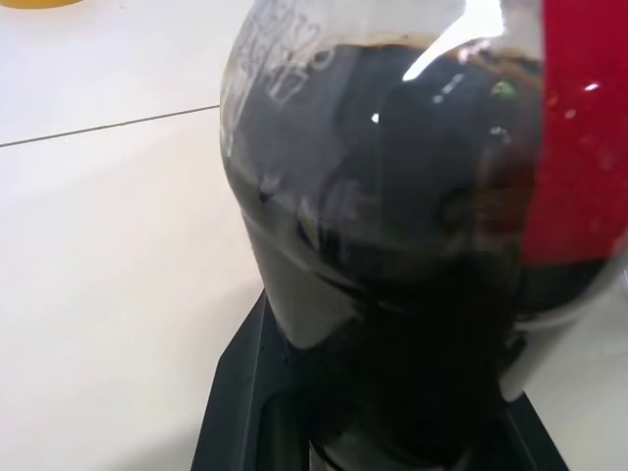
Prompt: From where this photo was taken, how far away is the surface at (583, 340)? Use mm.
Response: about 138 mm

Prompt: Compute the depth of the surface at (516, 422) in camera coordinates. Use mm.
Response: about 64 mm

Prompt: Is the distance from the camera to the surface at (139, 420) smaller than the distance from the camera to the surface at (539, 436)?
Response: no

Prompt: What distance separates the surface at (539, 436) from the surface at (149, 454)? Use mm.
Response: about 101 mm

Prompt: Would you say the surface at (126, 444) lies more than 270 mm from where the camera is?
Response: no

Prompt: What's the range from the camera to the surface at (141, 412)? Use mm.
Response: about 117 mm

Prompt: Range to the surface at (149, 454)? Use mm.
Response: about 110 mm

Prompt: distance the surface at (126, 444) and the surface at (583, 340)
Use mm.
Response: about 156 mm

